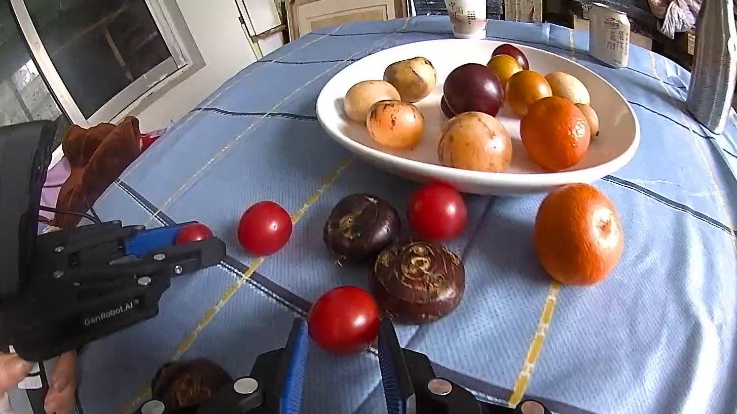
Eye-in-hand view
Operator: What is the depth value of the paper cup at x=464, y=3?
Robot: 327mm
Operator: Find the true width of the small red tomato at x=264, y=227.
Robot: 33mm
Operator: please estimate depth for the white plate at x=534, y=179
Robot: 120mm
Operator: how far is the small red tomato at x=264, y=227 from the paper cup at x=464, y=3 in real life
Robot: 441mm
Operator: If I drew a straight line from the orange at x=576, y=230 to the white plate at x=534, y=179, how long would it be?
Robot: 32mm
